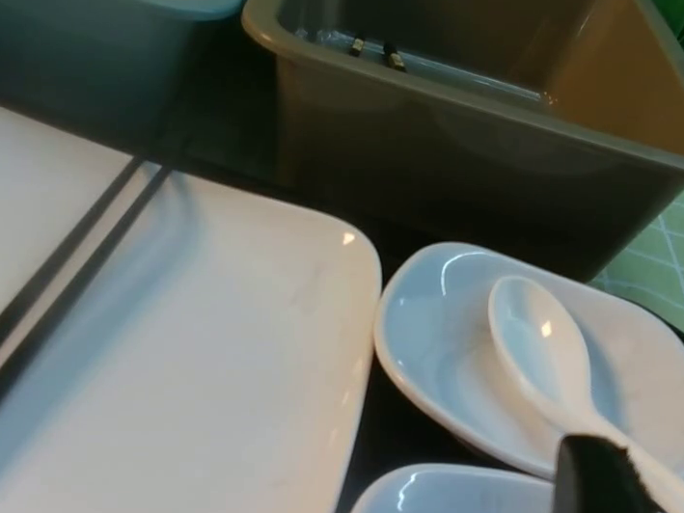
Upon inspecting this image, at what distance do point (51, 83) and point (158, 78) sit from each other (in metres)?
0.047

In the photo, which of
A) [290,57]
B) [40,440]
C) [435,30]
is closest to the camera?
[40,440]

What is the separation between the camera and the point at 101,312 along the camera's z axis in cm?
32.1

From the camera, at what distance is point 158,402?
0.292m

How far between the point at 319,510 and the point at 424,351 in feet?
0.228

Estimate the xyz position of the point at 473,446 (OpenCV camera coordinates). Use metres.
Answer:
(0.044, 0.063, 0.288)

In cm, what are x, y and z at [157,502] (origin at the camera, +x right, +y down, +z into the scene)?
(-5.4, 7.3, 26.1)

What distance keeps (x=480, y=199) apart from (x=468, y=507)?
0.156 m

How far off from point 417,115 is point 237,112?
150mm

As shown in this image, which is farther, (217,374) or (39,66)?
(39,66)

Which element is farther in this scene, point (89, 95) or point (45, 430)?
point (89, 95)

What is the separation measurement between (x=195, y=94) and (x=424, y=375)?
0.796 ft

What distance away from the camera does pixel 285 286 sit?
0.348 m

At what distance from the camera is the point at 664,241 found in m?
0.468

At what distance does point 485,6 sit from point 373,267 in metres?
0.309

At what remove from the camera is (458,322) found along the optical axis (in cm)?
32.3

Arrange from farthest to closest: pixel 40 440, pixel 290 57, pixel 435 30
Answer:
1. pixel 435 30
2. pixel 290 57
3. pixel 40 440

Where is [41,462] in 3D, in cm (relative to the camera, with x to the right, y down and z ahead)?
(-9.0, 6.2, 26.6)

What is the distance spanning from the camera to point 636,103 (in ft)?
1.489

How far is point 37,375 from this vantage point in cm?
29.2

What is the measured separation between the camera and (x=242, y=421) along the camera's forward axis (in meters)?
0.292

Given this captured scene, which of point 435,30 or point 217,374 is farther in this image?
point 435,30

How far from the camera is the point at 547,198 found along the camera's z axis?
1.216 ft
